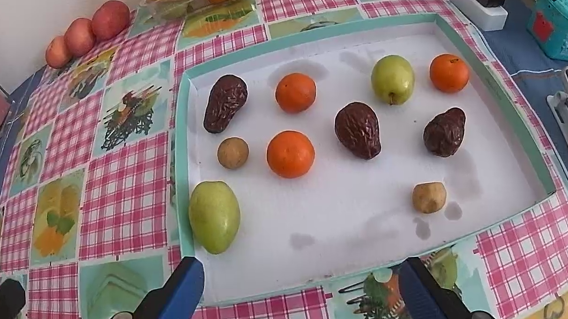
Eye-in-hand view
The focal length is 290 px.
Which of the small brown round fruit near [231, 151] or the white tray near [346, 218] could be photographed in full against the smaller backdrop?
=> the small brown round fruit
Which of the small brown round fruit near [231, 151] or the white tray near [346, 218] could be photographed in full against the smaller backdrop?
=> the small brown round fruit
